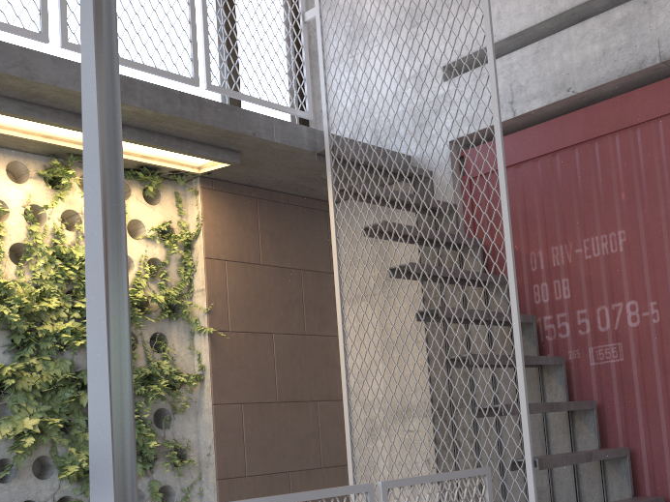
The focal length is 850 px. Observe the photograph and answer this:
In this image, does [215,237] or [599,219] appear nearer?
[599,219]

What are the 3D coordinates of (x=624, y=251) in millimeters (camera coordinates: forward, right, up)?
(5165, 1785, -5)

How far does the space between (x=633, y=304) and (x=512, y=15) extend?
2.13 m

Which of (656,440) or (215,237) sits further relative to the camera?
(215,237)

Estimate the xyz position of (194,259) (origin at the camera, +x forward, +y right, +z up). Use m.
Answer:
(5.99, -0.97, -0.07)

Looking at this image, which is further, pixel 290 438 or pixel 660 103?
pixel 290 438

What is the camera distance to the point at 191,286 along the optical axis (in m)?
5.99

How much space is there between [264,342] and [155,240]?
1.04 metres

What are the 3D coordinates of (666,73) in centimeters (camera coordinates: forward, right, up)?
(518, 201, 107)

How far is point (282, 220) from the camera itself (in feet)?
21.2

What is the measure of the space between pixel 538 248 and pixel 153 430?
2793mm

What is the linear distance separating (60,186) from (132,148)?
1.65 feet

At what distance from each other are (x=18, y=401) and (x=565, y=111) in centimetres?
388

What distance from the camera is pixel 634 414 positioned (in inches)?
196

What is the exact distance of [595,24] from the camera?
536cm

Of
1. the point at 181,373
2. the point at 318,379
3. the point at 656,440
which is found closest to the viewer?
the point at 656,440

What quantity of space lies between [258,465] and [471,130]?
2.77m

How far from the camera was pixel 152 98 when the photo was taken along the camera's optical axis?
16.0ft

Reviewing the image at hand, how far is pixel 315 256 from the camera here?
6623 mm

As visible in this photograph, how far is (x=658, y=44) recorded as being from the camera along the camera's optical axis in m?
5.04

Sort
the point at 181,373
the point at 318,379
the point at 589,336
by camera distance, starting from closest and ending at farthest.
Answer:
1. the point at 589,336
2. the point at 181,373
3. the point at 318,379

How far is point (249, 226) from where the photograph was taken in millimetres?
6229

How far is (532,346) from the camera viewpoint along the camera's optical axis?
17.8 ft
